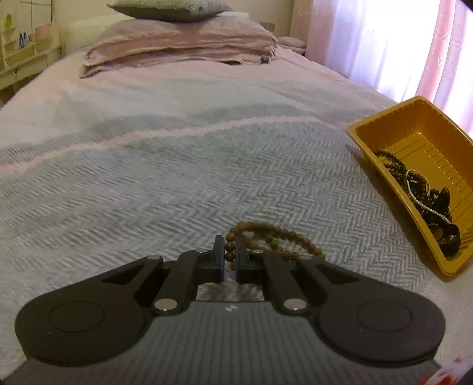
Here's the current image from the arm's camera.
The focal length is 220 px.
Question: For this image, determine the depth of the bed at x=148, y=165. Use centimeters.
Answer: about 25.4 cm

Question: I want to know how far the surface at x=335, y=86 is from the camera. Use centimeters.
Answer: about 63.0 cm

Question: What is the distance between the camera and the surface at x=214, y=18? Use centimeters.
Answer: about 69.2 cm

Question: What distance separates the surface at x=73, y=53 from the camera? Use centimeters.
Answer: about 93.7 cm

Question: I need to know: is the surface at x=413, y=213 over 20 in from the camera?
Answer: no

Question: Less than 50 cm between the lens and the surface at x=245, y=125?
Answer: yes

